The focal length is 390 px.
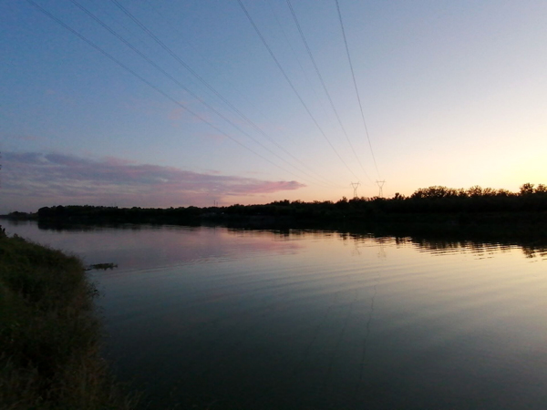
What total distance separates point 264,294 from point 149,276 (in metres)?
7.43

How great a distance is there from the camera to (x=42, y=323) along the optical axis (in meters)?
7.22

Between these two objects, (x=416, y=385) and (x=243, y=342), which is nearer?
(x=416, y=385)

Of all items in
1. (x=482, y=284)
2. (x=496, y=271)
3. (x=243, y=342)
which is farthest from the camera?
(x=496, y=271)

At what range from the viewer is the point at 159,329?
1101 centimetres

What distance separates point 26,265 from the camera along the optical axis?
46.7ft

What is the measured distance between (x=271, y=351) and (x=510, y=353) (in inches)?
223

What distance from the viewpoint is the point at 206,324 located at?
1139 cm

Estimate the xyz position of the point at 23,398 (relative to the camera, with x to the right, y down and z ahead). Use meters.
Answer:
(-3.20, 2.48, 4.96)

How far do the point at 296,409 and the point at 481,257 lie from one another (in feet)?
78.5

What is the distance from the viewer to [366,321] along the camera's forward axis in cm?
1166

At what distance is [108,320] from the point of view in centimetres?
1191

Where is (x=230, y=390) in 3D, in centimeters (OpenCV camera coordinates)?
(-82, 349, 729)

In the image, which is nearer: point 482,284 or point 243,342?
point 243,342

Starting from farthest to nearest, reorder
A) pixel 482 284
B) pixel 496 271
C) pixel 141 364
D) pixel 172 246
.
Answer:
pixel 172 246, pixel 496 271, pixel 482 284, pixel 141 364

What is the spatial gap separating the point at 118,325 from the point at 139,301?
3.02 m

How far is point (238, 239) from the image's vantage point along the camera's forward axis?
45469 millimetres

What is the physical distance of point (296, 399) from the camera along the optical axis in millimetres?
6961

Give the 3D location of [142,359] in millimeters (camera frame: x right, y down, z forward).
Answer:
(-2933, 3464, 8688)

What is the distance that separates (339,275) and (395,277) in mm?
2687

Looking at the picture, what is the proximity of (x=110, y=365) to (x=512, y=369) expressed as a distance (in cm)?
857

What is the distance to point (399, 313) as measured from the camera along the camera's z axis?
489 inches
